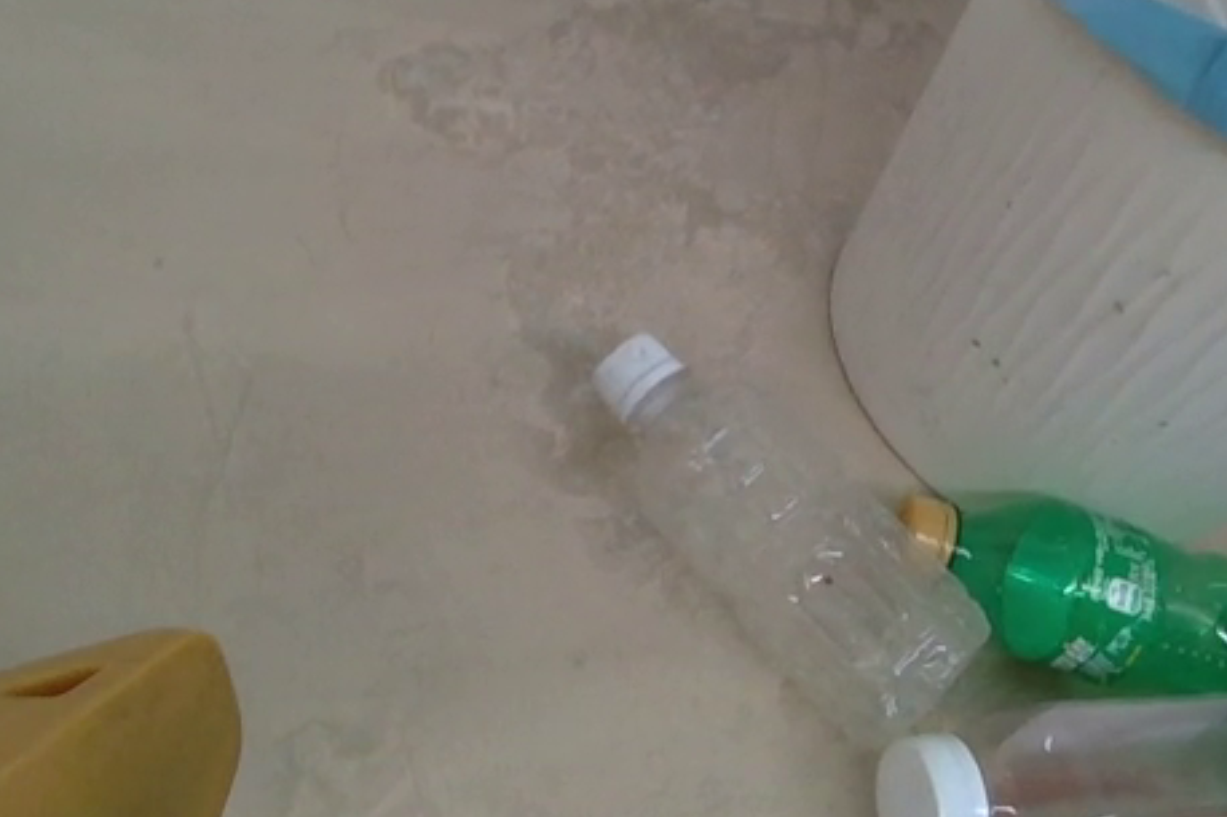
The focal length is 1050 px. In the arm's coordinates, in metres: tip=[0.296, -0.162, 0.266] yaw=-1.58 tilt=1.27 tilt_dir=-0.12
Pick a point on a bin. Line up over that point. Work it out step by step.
Bin: pixel (1147, 293)
Going straight down, the gripper lands: below the picture
Error right in the picture: about 0.175 m
Error up in the picture: about 0.200 m
Picture right, in the arm's axes = (cos(yaw), sin(yaw)) = (cos(-1.58), sin(-1.58)) = (-0.009, -1.000)
Picture up, in the arm's axes = (-sin(yaw), cos(yaw)) = (1.000, -0.009)
Move = error right * picture right + error up * picture up = 0.175 * (-0.009, -1.000) + 0.200 * (1.000, -0.009) = (0.198, -0.177) m
Goal = tip + move = (0.296, -0.162) + (0.198, -0.177) = (0.494, -0.339) m
Distance to move = sqrt(0.198^2 + (-0.177)^2) = 0.266 m
Lined up before the move (within 0.02 m)? 0.266 >= 0.02, so no
